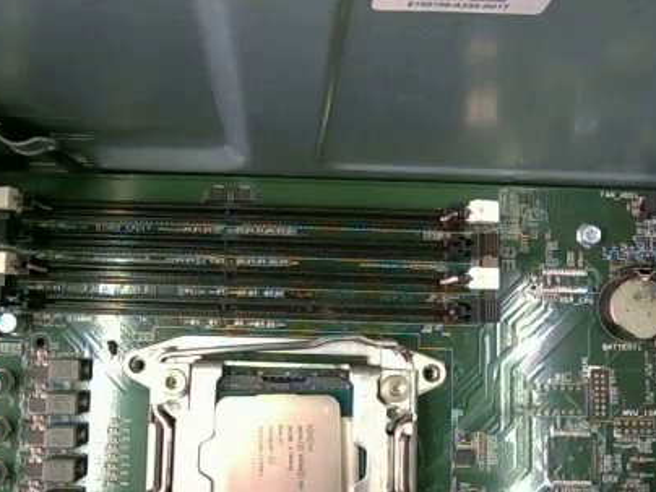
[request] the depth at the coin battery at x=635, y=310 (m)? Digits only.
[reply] 0.208
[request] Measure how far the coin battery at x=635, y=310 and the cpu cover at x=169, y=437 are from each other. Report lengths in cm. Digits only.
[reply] 15.2
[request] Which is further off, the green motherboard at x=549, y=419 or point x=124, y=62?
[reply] green motherboard at x=549, y=419
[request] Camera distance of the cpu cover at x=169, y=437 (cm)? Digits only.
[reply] 19.3
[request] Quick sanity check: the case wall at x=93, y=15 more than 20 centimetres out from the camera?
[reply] No.
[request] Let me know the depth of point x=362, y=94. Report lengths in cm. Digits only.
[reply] 15.3
